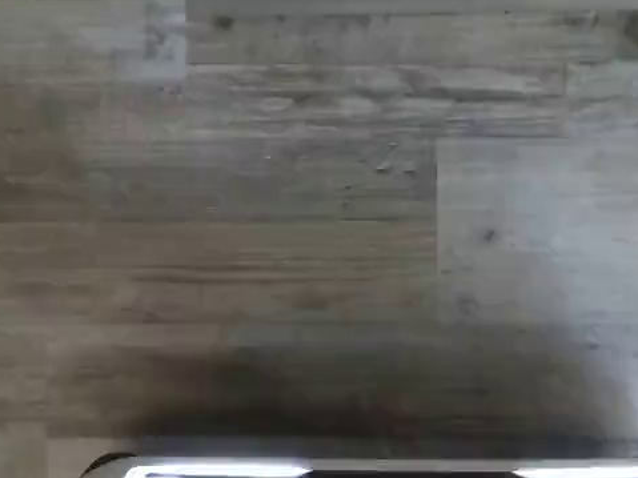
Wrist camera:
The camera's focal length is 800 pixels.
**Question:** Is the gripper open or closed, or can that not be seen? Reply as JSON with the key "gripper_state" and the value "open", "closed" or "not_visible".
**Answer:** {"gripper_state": "not_visible"}

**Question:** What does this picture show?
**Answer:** A close view of a weathered grey-brown wood-plank surface, with a shiny, rounded-cornered edge of something along the bottom.

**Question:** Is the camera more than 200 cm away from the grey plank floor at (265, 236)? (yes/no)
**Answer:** No.

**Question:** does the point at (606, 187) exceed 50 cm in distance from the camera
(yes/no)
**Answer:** Yes.

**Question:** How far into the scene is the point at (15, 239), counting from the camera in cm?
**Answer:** Approx. 80.0 cm.

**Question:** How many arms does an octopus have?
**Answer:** An octopus has eight arms.

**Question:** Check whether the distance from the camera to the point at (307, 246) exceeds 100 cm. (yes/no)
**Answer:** No.

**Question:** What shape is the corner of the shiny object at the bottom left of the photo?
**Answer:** Rounded

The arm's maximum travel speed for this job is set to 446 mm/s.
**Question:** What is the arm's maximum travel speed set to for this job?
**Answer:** The maximum travel speed is set to 446 mm/s.

